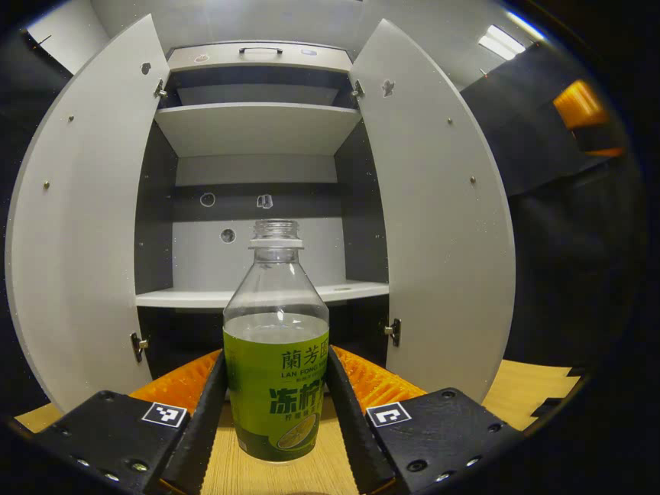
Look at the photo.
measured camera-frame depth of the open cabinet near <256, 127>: 505 millimetres
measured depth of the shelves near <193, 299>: 329 millimetres
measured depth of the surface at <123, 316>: 236 millimetres
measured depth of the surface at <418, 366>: 342 millimetres
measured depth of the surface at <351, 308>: 618 millimetres
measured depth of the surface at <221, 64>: 389 millimetres
